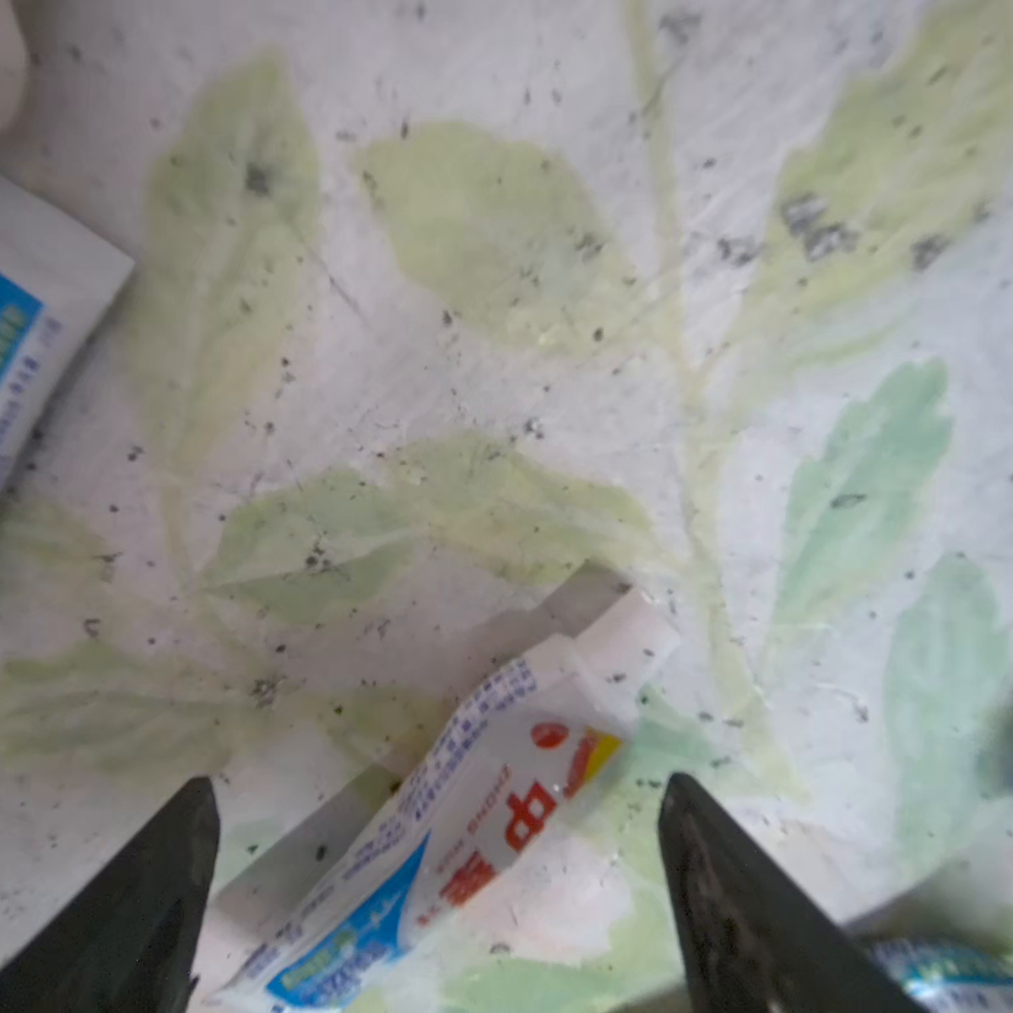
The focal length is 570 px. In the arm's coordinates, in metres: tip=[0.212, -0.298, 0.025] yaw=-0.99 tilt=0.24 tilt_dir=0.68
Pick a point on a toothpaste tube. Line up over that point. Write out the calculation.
Toothpaste tube: pixel (495, 790)
Spot straight below the gripper: (446, 804)
Offset right in the picture ≈ 0.008 m
Offset up in the picture ≈ 0.003 m
Picture right, in the arm's axes = (cos(yaw), sin(yaw)) = (cos(-0.99), sin(-0.99)) = (0.549, -0.836)
Picture up, in the arm's axes = (-sin(yaw), cos(yaw)) = (0.836, 0.549)
Move = offset right · picture right + offset up · picture up = 0.008 · (0.549, -0.836) + 0.003 · (0.836, 0.549) = (0.007, -0.005) m
New position = tip + move = (0.212, -0.298) + (0.007, -0.005) = (0.219, -0.303) m
Length of the move = √(0.007² + (-0.005)²) = 0.009 m
Lined up already (within 0.02 m)? 0.009 < 0.02, so yes
